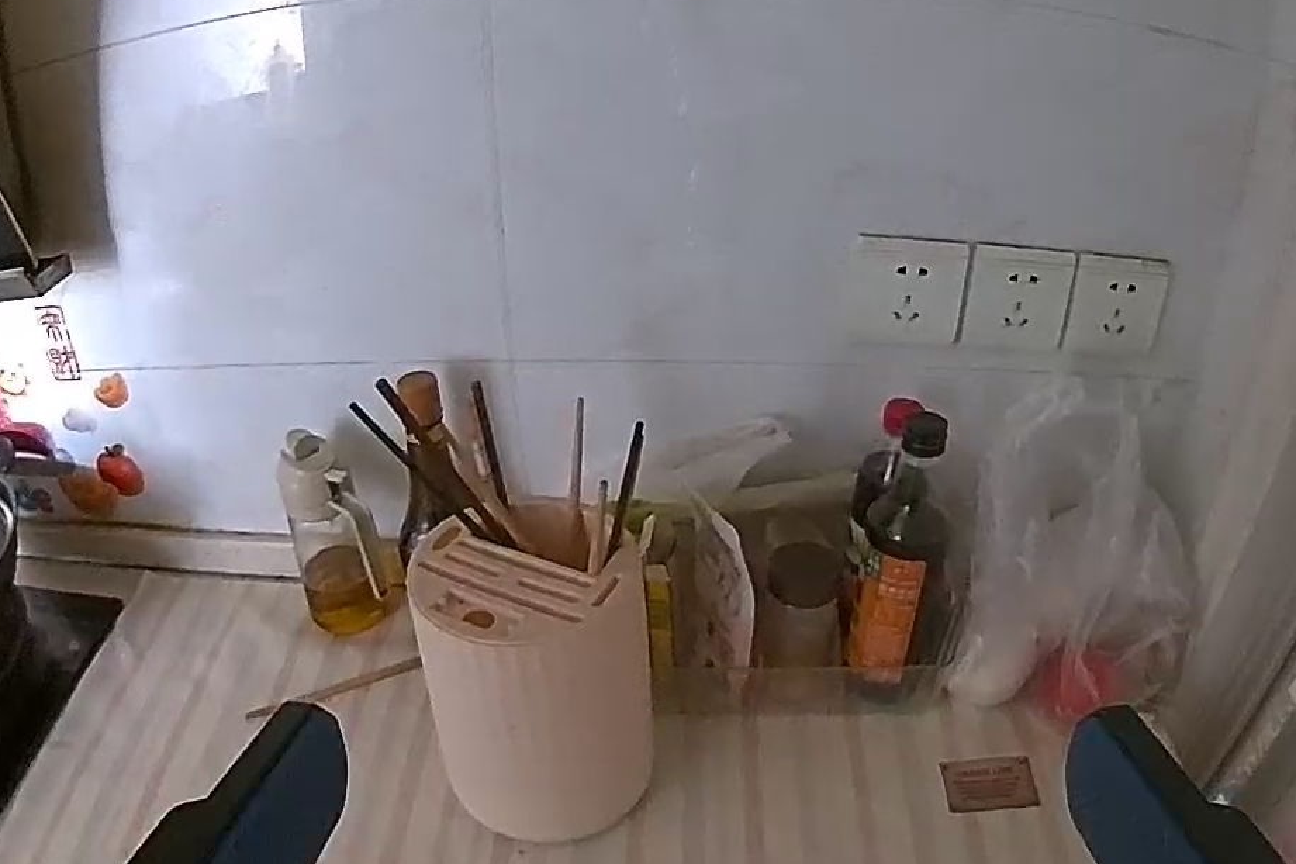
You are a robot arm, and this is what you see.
Taking the cream utensil holder near (546, 666) as the fixed target, in which direction, right or left, must the plastic bag near (1084, 549) travel within the frame?
A) left B) right
A
Is the cream utensil holder near (546, 666) over 400 mm across?
A) No B) Yes
A
